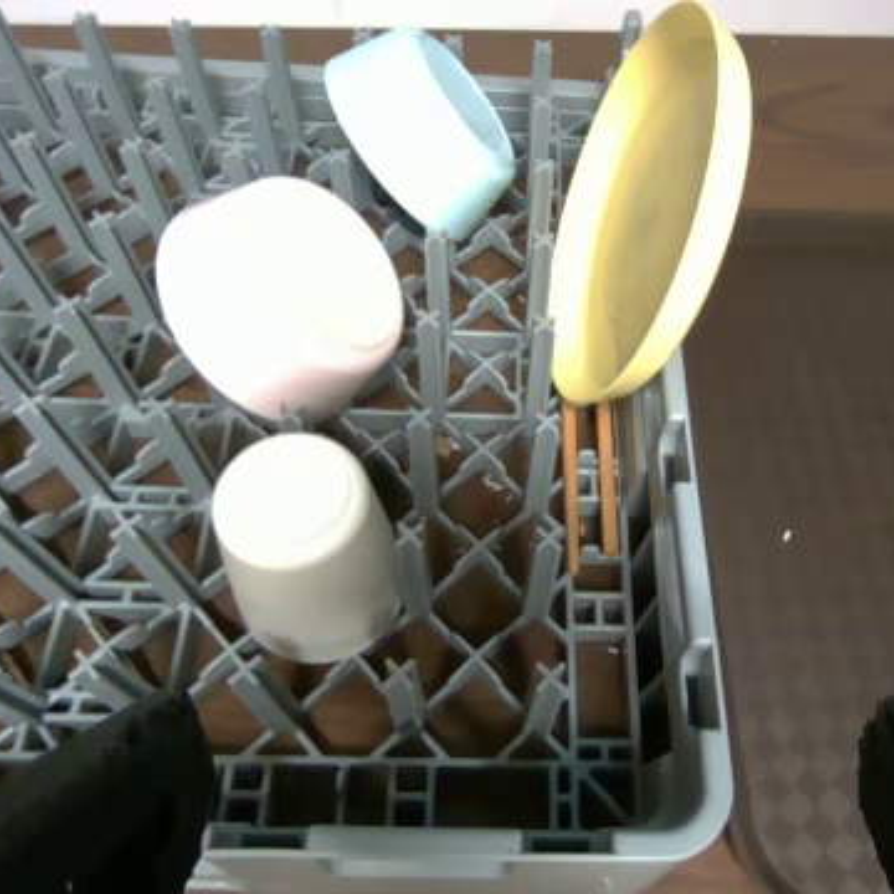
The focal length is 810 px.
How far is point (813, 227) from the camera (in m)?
0.533
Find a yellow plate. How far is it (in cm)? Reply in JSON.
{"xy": [659, 175], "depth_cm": 40.2}
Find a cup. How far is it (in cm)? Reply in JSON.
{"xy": [306, 535], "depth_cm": 29.0}
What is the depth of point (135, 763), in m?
0.080
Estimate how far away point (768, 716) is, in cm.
37.1
